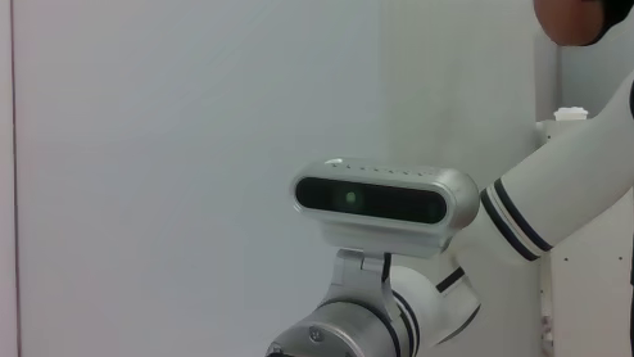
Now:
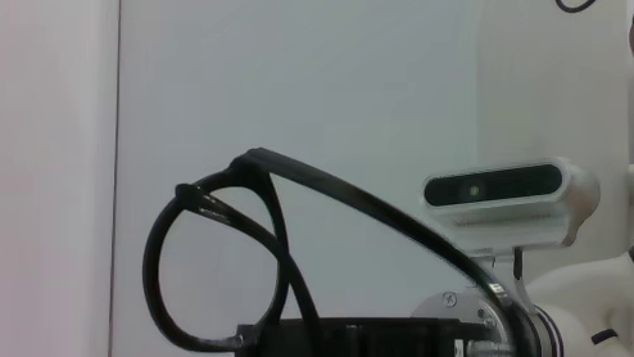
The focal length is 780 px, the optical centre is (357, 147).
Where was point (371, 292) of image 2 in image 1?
[284, 262]
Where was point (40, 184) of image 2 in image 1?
out of view
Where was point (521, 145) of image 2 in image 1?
[434, 107]
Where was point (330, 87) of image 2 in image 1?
[236, 60]
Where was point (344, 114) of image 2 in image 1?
[252, 87]
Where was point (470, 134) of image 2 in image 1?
[377, 103]
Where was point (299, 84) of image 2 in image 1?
[205, 56]
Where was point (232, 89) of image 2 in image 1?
[135, 63]
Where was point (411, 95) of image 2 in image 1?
[318, 66]
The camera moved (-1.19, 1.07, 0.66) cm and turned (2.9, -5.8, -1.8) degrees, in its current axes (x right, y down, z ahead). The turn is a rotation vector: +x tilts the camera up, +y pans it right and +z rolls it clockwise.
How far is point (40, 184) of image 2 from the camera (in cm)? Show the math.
In image 1: out of view, so can't triangulate
Depth by eye: about 72.9 cm
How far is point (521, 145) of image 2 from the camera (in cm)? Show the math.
In image 1: (434, 107)
Lens distortion: small
With the camera's turn undone = (434, 107) rotated by (-2.9, 5.8, 1.8) degrees = (515, 150)
Parallax in x = 515 - 521 = -6 px, too small to triangulate
Depth by eye: about 188.5 cm
